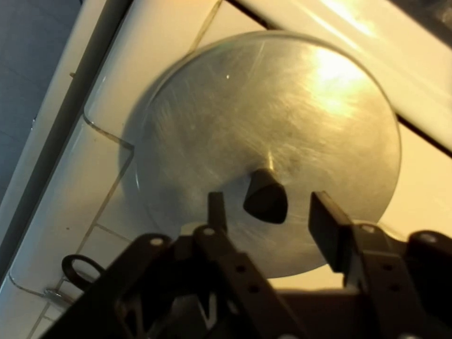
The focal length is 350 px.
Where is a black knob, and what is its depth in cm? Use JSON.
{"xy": [265, 199], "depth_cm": 17.0}
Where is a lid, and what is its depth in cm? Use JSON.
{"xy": [280, 117], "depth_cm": 18.5}
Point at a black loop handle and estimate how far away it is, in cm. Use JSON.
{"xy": [68, 270], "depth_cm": 22.1}
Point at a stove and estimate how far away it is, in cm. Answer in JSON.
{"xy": [430, 105], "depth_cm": 20.7}
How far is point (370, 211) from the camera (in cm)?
20.6
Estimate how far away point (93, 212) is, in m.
0.247
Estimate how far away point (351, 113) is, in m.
0.182
